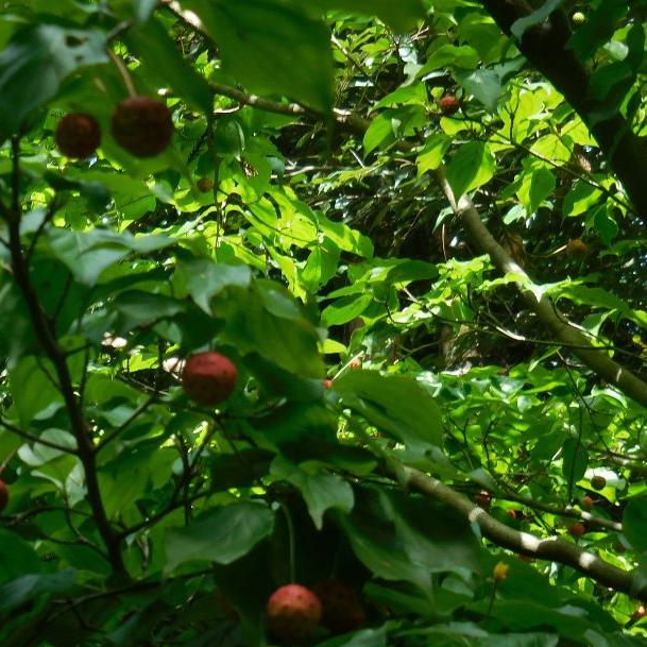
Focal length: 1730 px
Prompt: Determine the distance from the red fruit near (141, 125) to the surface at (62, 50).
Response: About 2.4 inches.

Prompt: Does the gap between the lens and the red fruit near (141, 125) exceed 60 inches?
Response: Nope.

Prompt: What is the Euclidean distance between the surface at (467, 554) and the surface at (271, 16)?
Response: About 8.9 inches.

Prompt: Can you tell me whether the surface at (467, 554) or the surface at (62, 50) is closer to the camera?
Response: The surface at (62, 50).

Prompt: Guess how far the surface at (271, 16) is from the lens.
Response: About 23.7 inches.

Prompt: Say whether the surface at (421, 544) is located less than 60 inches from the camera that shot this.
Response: Yep.

